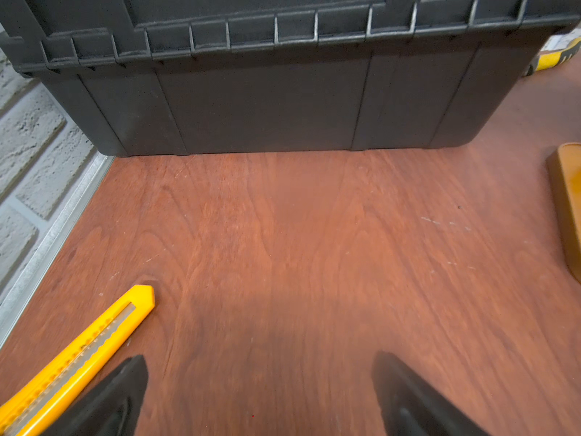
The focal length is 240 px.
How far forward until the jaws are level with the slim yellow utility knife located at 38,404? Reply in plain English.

1.9 centimetres.

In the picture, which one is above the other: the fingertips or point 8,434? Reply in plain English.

In the picture, the fingertips are above point 8,434.

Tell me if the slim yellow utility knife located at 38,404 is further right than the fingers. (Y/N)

N

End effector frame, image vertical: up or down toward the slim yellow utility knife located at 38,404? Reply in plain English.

Head down to aim at the slim yellow utility knife located at 38,404.

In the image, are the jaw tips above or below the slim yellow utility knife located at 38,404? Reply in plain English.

The jaw tips appear above the slim yellow utility knife located at 38,404 in the image.

